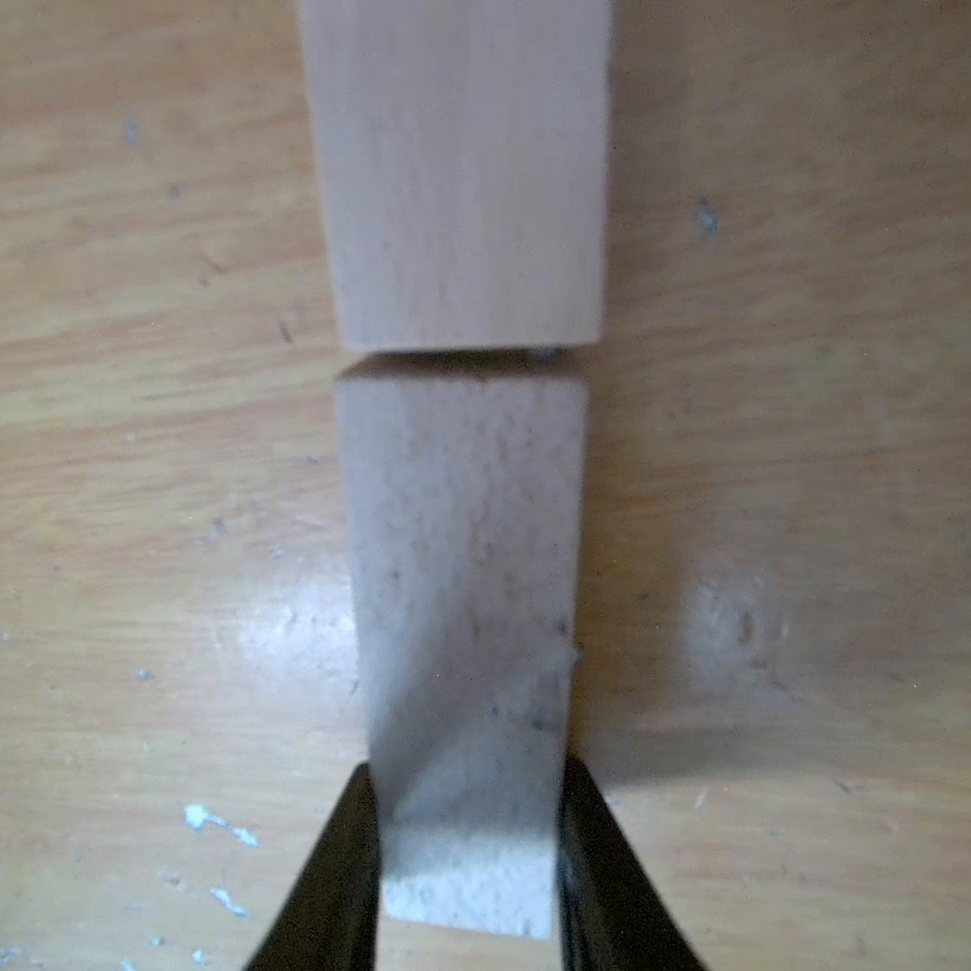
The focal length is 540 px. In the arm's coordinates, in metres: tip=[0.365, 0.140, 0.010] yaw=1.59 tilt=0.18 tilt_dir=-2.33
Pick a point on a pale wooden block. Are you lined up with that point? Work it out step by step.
Pale wooden block: pixel (472, 621)
Where the gripper would land: (454, 793)
Offset right in the picture ≈ 0.004 m
Offset up in the picture ≈ 0.041 m
Picture right, in the arm's axes = (cos(yaw), sin(yaw)) = (cos(1.59), sin(1.59)) = (-0.019, 1.000)
Picture up, in the arm's axes = (-sin(yaw), cos(yaw)) = (-1.000, -0.019)
Move = offset right × picture right + offset up × picture up = 0.004 × (-0.019, 1.000) + 0.041 × (-1.000, -0.019) = (-0.041, 0.003) m
Goal = tip + move = (0.365, 0.140) + (-0.041, 0.003) = (0.324, 0.143) m
Distance to move = √((-0.041)² + 0.003²) = 0.041 m
Lined up (within 0.02 m)? 0.041 ≥ 0.02, so no
